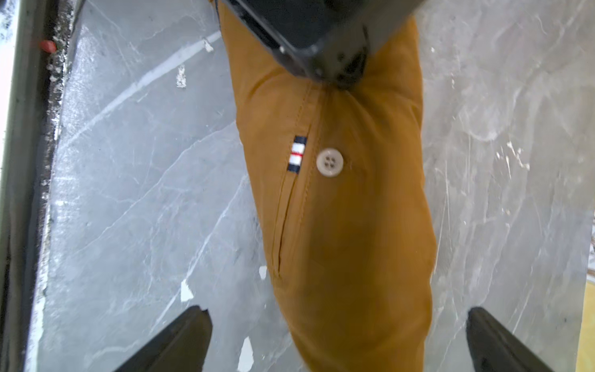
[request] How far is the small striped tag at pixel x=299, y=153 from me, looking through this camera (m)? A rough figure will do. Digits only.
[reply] 0.13
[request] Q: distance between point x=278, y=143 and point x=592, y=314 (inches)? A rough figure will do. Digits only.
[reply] 26
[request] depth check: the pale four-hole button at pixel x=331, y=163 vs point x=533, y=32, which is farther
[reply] point x=533, y=32
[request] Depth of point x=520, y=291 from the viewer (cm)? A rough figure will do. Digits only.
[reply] 37
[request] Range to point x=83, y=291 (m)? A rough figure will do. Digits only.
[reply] 0.19
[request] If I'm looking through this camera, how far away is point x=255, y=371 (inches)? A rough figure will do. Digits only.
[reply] 9
